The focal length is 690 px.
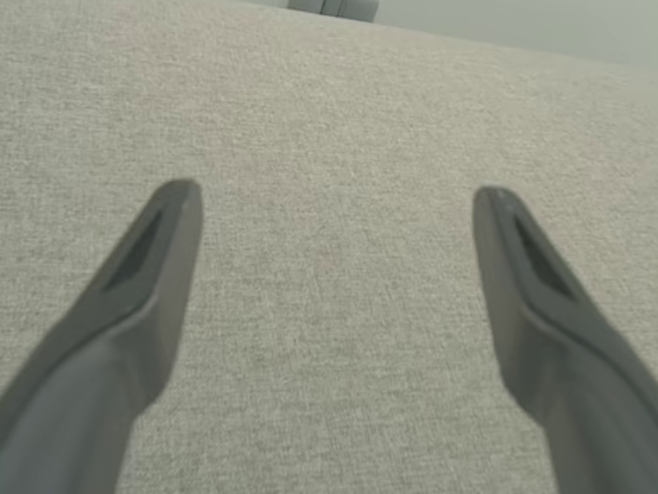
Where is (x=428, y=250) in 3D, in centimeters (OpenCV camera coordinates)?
(4.1, 0.1, 27.6)

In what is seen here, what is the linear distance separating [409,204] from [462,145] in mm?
64

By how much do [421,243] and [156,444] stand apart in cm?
13.4

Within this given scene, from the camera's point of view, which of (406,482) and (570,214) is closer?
(406,482)

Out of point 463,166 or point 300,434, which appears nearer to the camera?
point 300,434

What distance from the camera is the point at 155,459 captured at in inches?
7.48

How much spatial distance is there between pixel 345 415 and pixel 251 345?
3.6 centimetres

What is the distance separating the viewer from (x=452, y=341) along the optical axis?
24.9 cm

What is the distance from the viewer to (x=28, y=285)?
0.691 ft

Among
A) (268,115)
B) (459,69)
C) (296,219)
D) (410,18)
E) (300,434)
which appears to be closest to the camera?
(300,434)

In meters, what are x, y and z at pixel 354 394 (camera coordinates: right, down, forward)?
(0.009, 0.046, 0.222)

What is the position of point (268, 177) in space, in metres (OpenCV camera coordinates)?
(-0.024, -0.029, 0.277)

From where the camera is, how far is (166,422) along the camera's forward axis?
0.197 metres

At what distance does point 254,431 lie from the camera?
0.204m

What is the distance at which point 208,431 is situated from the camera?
0.200 metres

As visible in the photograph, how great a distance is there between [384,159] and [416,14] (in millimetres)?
560

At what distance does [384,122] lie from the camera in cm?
33.4

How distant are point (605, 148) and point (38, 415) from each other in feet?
1.229

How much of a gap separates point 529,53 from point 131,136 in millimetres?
324

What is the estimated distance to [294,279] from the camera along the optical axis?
0.804 ft

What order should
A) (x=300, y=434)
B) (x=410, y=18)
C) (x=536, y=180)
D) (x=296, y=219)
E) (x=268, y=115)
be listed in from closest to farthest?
(x=300, y=434) → (x=296, y=219) → (x=268, y=115) → (x=536, y=180) → (x=410, y=18)

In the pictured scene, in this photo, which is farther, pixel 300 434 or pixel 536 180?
pixel 536 180

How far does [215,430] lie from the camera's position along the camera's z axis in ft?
0.657
